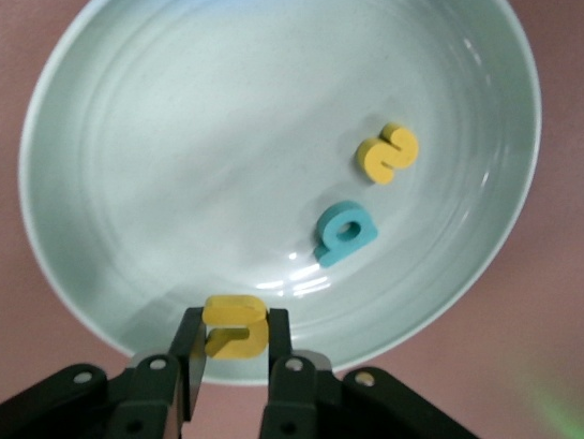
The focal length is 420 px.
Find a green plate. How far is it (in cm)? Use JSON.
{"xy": [274, 138], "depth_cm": 17.1}
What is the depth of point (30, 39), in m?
0.142
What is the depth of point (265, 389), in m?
0.250
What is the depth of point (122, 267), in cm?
18.0
